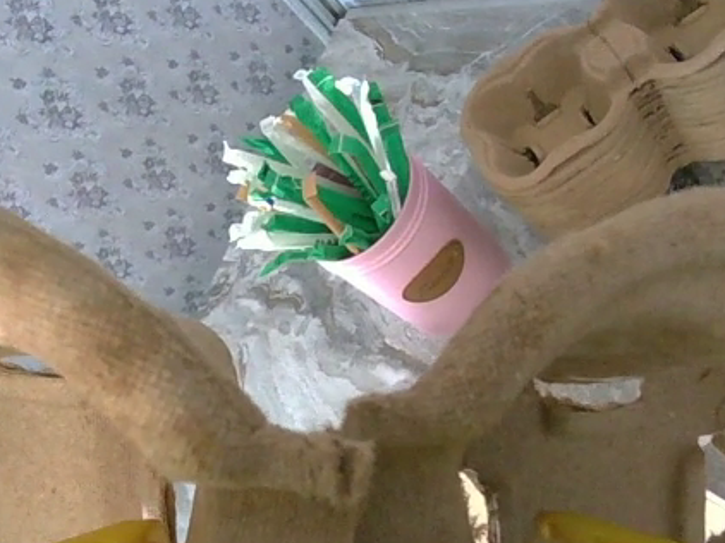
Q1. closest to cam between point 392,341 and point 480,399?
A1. point 480,399

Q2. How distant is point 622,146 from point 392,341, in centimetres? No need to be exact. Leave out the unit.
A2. 27

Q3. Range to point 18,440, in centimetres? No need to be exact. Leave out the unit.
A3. 10

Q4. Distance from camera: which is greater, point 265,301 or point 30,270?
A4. point 265,301

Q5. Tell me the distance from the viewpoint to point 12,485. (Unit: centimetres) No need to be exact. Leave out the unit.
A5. 10

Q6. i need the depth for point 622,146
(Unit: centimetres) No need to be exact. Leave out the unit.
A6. 42

